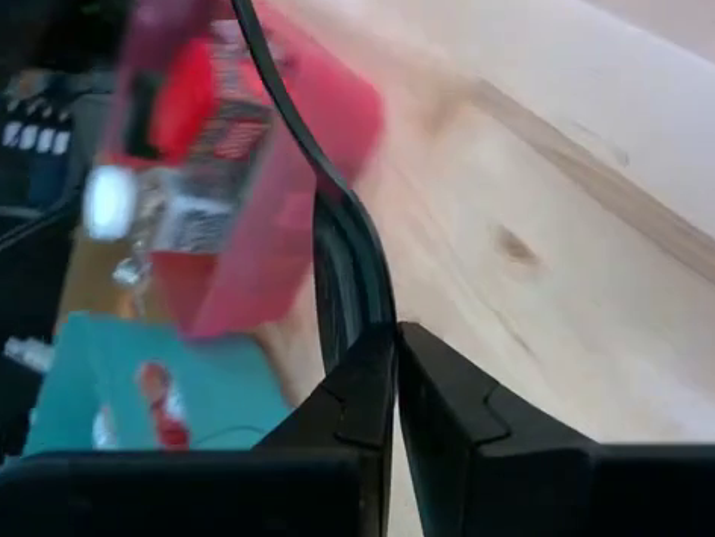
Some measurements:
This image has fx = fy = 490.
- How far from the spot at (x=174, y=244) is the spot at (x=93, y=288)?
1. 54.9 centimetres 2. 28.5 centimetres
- 2
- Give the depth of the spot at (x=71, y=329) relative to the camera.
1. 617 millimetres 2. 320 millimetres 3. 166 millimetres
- 2
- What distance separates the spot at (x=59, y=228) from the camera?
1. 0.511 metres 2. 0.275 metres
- 1
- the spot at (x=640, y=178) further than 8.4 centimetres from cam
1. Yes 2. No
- 1
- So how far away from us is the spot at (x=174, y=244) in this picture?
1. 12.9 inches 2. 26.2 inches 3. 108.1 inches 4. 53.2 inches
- 1
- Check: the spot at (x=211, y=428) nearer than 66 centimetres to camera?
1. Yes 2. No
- 1
